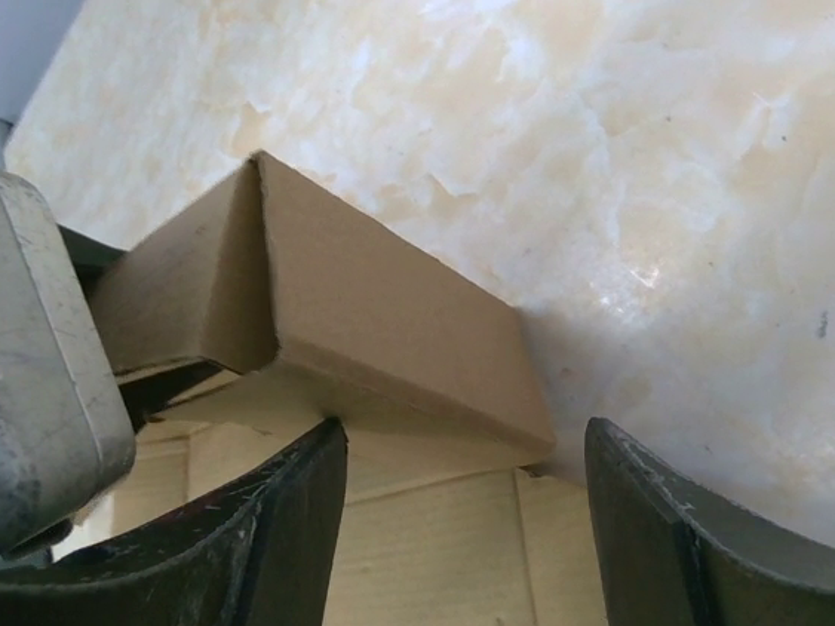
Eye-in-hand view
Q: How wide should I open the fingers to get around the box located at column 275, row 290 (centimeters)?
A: The breadth of the box located at column 275, row 290 is about 5.7 centimeters.
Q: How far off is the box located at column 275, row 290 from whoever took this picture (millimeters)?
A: Looking through the camera, the box located at column 275, row 290 is about 119 millimeters away.
